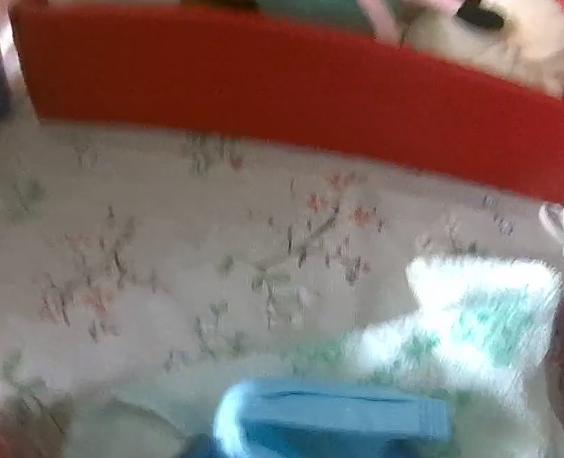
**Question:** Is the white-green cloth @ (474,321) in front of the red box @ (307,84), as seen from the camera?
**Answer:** yes

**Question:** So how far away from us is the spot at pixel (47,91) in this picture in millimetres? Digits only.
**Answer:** 205

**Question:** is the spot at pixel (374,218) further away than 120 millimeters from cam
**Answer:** yes

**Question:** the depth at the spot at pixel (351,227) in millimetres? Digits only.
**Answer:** 217

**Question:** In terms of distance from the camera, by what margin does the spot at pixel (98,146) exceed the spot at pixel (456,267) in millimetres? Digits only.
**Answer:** 29

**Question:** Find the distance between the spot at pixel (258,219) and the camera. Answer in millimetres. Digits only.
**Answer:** 211

